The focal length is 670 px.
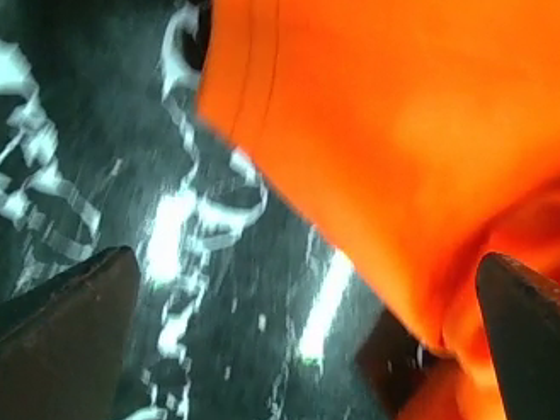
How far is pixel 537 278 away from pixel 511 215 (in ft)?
0.300

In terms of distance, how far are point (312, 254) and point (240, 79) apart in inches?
3.02

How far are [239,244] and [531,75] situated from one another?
0.324ft

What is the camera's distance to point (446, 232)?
21.0 centimetres

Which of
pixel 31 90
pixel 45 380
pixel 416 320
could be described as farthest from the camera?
pixel 416 320

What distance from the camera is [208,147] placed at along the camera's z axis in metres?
0.179

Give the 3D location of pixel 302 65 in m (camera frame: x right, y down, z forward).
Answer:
(0.006, -0.035, 0.161)

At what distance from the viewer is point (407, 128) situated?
0.181 metres

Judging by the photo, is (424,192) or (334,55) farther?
(424,192)

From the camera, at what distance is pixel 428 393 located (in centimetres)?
26.5

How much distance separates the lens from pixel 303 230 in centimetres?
20.9

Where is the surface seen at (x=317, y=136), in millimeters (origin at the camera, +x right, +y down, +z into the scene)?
(10, -19, 175)

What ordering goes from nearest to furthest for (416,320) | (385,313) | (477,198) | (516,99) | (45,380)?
1. (45,380)
2. (516,99)
3. (477,198)
4. (416,320)
5. (385,313)

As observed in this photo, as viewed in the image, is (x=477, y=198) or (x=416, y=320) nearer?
(x=477, y=198)

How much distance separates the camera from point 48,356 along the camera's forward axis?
0.106 meters

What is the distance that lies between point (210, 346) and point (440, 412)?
0.296ft

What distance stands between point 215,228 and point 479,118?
8.4 centimetres

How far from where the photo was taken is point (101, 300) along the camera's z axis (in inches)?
5.12

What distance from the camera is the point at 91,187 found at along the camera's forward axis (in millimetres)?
180

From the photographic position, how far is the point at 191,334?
0.232 meters

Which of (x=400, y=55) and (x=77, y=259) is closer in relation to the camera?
(x=400, y=55)

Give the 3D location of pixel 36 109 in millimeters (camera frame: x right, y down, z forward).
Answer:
(-58, -24, 161)

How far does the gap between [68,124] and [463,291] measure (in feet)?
0.441
